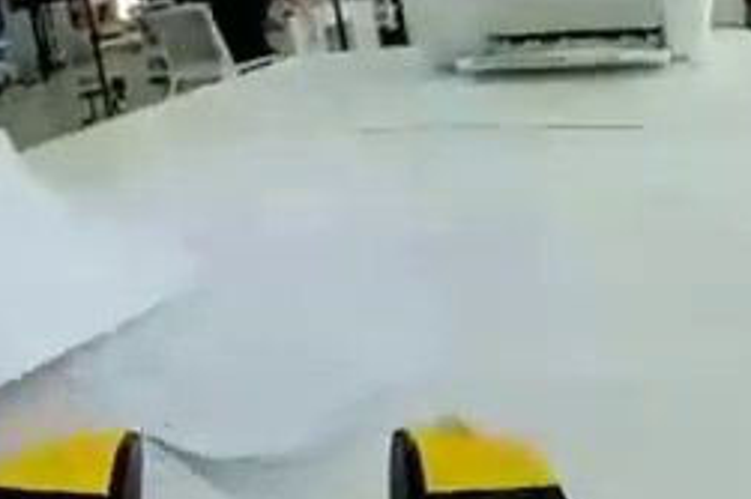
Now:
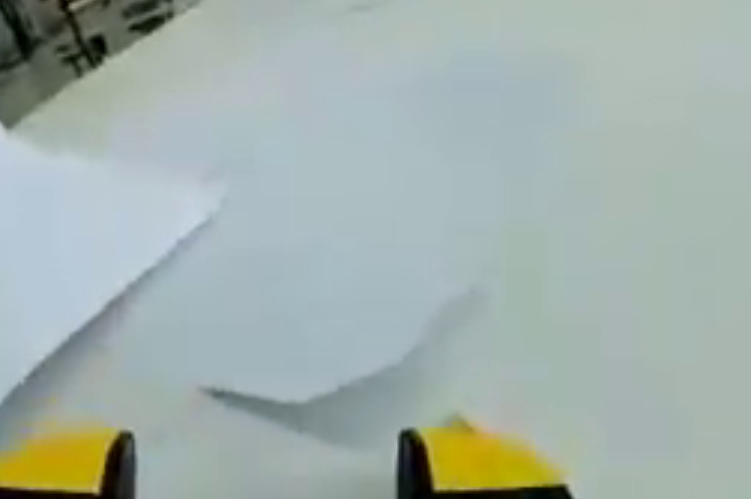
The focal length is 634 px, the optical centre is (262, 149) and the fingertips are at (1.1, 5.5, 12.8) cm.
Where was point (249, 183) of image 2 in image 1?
[228, 275]
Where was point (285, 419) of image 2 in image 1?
[205, 474]
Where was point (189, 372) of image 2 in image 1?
[147, 414]
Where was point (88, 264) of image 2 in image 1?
[68, 303]
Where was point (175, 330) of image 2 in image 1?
[137, 381]
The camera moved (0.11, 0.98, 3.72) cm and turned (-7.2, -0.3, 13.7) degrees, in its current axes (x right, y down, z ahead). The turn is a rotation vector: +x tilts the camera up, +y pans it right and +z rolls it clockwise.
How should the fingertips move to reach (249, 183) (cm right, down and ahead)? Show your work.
Same point in image 1: (228, 275)
Lens distortion: too large to triangulate
Depth by eye ≈ 29.9 cm
Right of the camera = (x - centre x) · depth / focal length = (249 - 262) · 29.9 / 634 = -0.6 cm
Down from the camera = (y - centre y) · depth / focal length = (183 - 149) · 29.9 / 634 = 1.6 cm
Offset = (right, down, depth) - fingertips = (-0.6, 1.6, 29.9) - (1.1, 5.5, 12.8) = (-1.7, -3.9, 17.1) cm
Between the fingers? no
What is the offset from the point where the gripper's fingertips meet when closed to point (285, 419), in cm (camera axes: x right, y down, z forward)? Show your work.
Same point in image 1: (205, 474)
Lens distortion: too large to triangulate
Depth by eye ≈ 15.1 cm
Right of the camera ≈ 0.6 cm
Down from the camera ≈ 6.9 cm
Offset = (right, down, depth) - fingertips = (0.6, 6.9, 15.1) - (1.1, 5.5, 12.8) = (-0.5, 1.4, 2.3) cm
Between the fingers? no
